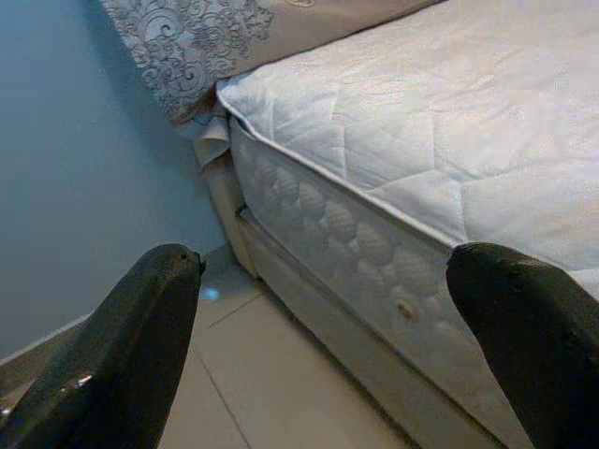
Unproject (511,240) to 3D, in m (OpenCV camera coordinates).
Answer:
(0.174, 0.015, 0.310)

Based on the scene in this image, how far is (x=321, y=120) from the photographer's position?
0.531m

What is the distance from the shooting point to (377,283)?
49.2 centimetres

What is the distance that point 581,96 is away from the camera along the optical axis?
0.393 m

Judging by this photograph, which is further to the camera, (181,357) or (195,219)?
(195,219)

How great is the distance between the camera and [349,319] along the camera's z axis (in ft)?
2.036

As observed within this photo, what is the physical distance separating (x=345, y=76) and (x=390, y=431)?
0.622 m

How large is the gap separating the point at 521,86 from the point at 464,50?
7.00 inches

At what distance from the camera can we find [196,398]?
0.818 metres

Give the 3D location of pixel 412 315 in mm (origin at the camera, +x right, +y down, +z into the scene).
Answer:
(135, 111, 454)

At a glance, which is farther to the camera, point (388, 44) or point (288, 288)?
point (288, 288)

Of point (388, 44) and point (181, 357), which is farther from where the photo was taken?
point (388, 44)

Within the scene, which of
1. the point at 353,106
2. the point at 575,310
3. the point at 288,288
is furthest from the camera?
the point at 288,288

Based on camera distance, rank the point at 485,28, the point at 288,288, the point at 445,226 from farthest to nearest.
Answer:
the point at 288,288
the point at 485,28
the point at 445,226

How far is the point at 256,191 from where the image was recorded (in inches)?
28.98

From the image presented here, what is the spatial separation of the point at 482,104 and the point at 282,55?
0.413 meters

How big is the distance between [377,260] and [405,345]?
12.6 cm

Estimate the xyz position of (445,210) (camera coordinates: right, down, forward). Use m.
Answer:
(0.139, -0.012, 0.360)

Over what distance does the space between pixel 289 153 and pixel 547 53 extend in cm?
37.2

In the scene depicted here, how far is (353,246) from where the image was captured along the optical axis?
1.667 feet

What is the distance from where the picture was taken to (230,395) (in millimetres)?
808

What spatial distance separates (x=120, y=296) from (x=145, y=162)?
88.7 centimetres

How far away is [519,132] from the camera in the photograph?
1.218ft
